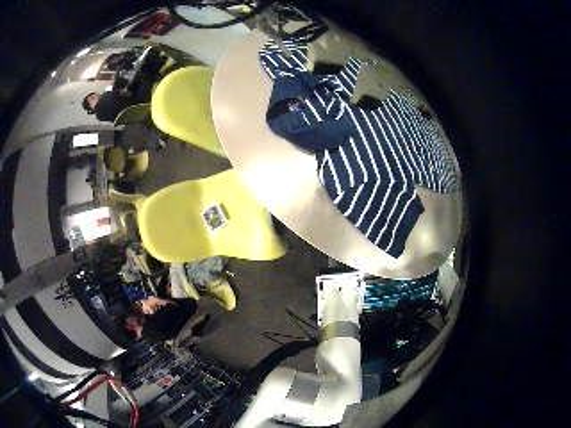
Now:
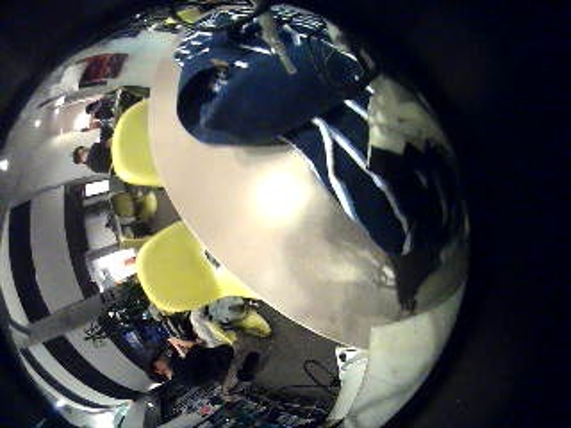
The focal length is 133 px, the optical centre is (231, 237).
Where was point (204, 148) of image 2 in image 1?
[269, 135]
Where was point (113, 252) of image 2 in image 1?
[86, 210]
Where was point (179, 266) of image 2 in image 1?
[179, 221]
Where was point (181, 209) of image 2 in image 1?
[235, 165]
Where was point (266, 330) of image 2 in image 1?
[232, 302]
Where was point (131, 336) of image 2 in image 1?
[95, 300]
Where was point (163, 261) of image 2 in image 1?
[166, 213]
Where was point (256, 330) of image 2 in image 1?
[223, 301]
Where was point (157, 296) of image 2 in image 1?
[156, 245]
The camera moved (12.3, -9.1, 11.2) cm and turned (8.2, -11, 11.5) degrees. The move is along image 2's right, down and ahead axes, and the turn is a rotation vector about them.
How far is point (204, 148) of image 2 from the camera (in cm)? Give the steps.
In image 1: (269, 135)
Lens distortion: too large to triangulate
Depth by eye ≈ 14.1 cm
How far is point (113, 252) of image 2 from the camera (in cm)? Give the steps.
In image 1: (86, 210)
Lens distortion: too large to triangulate
Depth by eye ≈ 505.2 cm
